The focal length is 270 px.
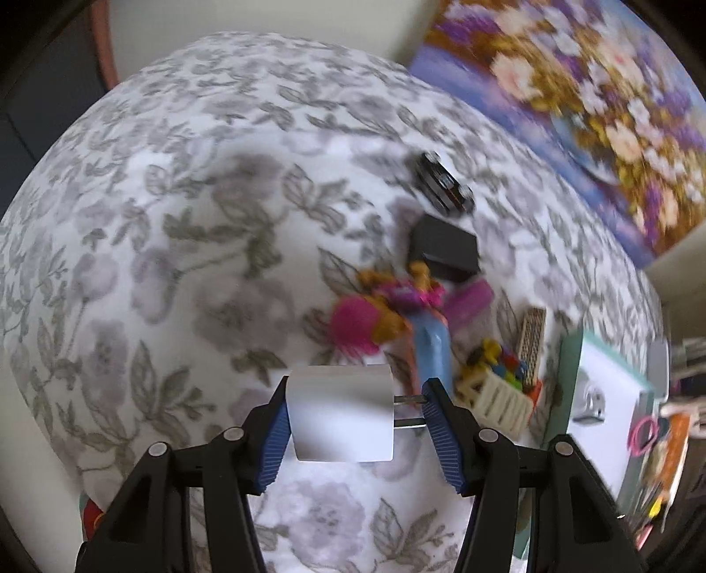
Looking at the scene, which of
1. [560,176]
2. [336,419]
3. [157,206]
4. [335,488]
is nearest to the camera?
[336,419]

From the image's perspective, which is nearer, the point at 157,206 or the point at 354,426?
the point at 354,426

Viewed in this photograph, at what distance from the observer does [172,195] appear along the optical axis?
0.594ft

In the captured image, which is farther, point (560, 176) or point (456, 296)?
point (560, 176)

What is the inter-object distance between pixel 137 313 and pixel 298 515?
0.607ft

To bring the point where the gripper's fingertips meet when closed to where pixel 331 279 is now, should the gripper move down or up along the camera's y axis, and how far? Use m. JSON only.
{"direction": "up", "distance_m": 0.057}

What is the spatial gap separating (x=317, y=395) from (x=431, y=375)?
0.070 meters

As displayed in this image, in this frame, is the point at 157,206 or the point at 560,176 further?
the point at 560,176

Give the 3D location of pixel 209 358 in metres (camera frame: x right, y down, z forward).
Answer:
(-0.098, 0.032, 0.159)

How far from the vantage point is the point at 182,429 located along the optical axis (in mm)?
141

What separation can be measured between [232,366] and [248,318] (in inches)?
1.34

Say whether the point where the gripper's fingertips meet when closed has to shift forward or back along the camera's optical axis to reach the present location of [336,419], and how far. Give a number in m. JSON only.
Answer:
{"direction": "back", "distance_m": 0.034}

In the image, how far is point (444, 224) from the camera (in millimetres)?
191

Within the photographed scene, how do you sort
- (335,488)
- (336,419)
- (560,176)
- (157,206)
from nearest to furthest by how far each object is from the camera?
(336,419)
(335,488)
(157,206)
(560,176)

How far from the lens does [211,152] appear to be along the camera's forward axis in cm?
19.9

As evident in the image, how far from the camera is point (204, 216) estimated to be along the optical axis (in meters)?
0.182

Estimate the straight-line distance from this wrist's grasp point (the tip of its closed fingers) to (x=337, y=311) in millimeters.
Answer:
45

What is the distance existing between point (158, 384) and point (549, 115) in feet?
1.854

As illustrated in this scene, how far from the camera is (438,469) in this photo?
0.551 ft

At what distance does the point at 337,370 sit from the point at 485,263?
0.603 ft

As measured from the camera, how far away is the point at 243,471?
62 millimetres

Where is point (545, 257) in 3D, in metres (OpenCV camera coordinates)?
(0.205, -0.058, 0.241)

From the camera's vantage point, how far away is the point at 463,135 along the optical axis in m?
0.277

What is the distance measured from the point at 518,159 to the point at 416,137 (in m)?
0.169

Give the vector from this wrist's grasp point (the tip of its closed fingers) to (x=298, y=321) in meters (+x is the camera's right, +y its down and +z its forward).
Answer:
(-0.039, -0.028, 0.047)

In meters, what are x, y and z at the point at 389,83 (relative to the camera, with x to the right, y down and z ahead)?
(0.046, -0.327, 0.286)

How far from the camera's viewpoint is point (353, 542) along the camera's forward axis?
0.463ft
